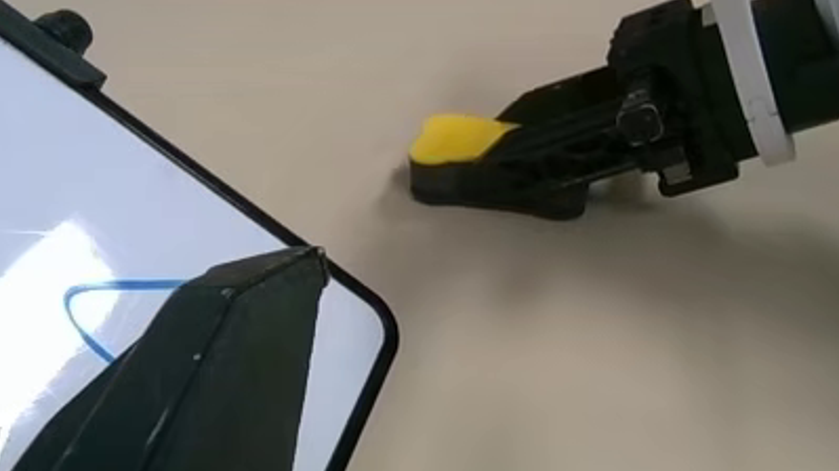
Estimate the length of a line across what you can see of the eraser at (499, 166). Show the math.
Physical size ≈ 3.5 cm
Endpoints: (495, 208), (505, 123)
Size in pixels = √((505 - 495)² + (208 - 123)²) = 86 px
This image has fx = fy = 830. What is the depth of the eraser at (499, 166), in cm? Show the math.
Distance from the camera = focal length · physical size / size in pixels = 830 · 3.5 / 86 = 33.8 cm
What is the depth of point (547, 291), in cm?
30.1
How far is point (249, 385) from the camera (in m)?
0.076
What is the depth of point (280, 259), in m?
0.092
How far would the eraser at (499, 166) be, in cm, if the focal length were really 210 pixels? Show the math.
Distance from the camera = focal length · physical size / size in pixels = 210 · 3.5 / 86 = 8.5 cm
